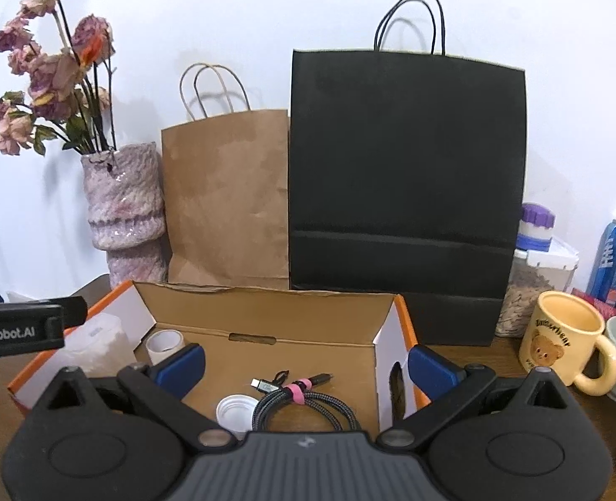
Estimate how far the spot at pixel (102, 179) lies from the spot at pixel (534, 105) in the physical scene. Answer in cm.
about 61.4 centimetres

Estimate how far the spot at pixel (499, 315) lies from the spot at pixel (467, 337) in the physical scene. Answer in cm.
about 4.9 centimetres

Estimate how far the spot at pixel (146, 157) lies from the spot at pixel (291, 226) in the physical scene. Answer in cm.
about 24.8 centimetres

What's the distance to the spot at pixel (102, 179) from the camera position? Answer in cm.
about 35.8 centimetres

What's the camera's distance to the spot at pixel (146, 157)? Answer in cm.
about 39.4 centimetres

